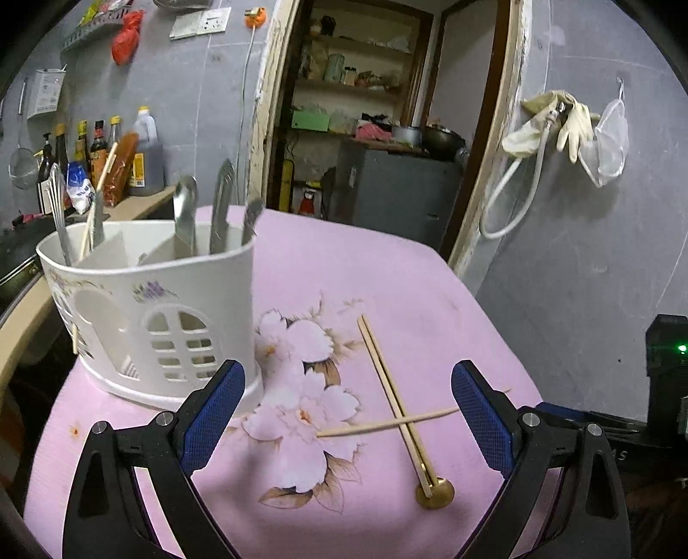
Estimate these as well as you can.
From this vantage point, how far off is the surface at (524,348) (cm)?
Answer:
68.1 centimetres
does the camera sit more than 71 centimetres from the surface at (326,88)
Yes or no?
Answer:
yes
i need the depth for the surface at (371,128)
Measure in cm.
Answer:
150.8 centimetres
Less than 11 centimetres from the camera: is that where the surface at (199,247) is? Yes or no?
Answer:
no
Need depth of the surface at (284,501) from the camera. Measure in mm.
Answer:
125 millimetres
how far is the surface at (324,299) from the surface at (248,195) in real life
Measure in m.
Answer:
0.535 metres
